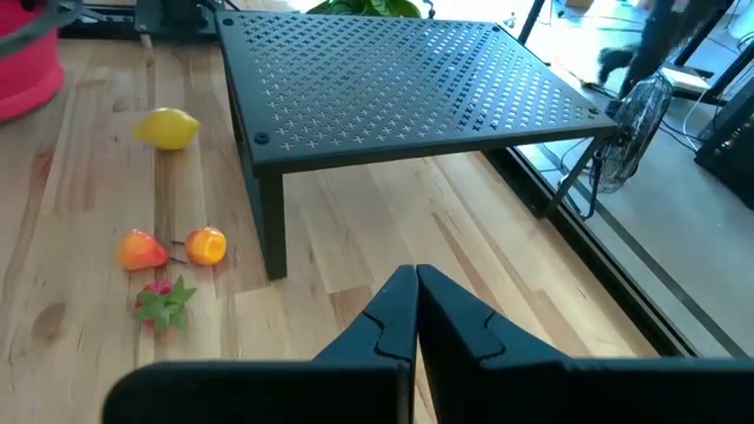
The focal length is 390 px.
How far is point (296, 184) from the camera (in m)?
0.41
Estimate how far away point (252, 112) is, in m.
0.26
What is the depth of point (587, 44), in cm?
342.9
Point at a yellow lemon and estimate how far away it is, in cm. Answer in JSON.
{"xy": [166, 128], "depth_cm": 39.1}
